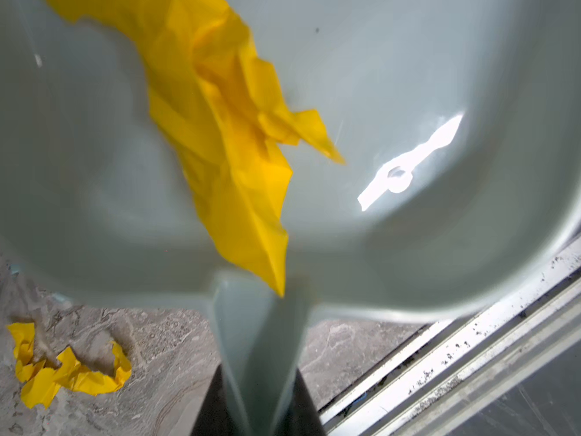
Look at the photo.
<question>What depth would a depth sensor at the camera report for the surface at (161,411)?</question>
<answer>About 28.2 cm.</answer>
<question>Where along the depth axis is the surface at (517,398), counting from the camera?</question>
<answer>About 27.8 cm.</answer>
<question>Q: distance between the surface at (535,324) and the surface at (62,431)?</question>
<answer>About 46.4 cm.</answer>
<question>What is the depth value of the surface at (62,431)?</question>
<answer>About 28.5 cm.</answer>
